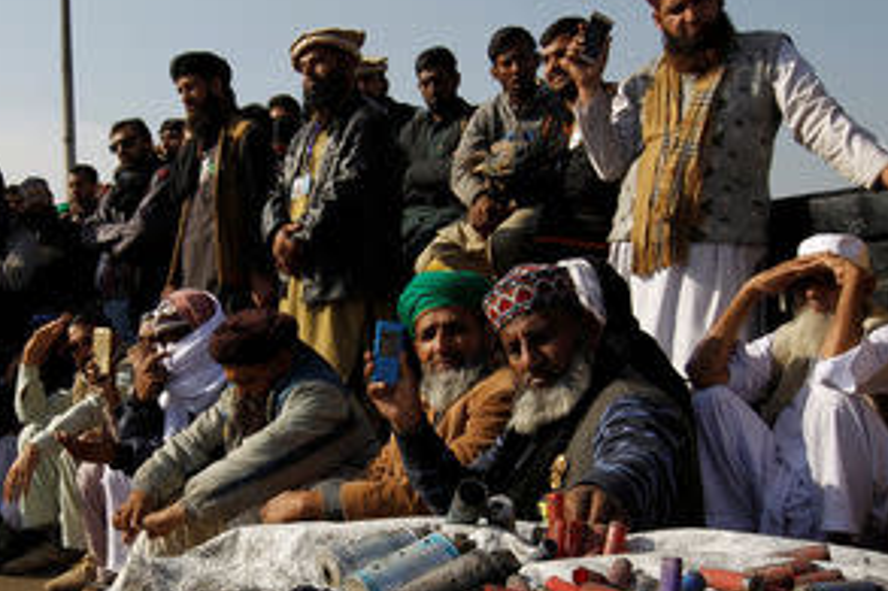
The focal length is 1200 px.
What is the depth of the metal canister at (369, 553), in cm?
310.7
